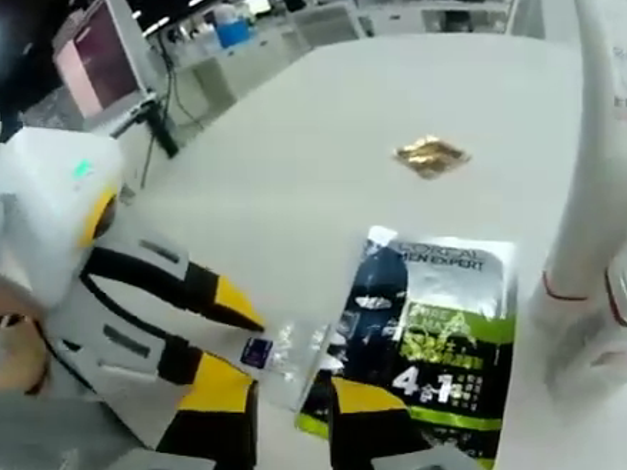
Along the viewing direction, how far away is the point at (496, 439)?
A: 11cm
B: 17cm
A
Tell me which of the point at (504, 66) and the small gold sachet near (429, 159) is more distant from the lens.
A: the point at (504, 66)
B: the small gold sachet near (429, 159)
A
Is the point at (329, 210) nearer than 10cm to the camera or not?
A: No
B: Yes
A
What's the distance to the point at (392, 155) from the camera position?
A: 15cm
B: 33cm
B
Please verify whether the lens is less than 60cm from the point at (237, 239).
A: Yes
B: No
A
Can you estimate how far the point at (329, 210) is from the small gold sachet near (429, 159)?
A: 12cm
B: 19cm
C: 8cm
A
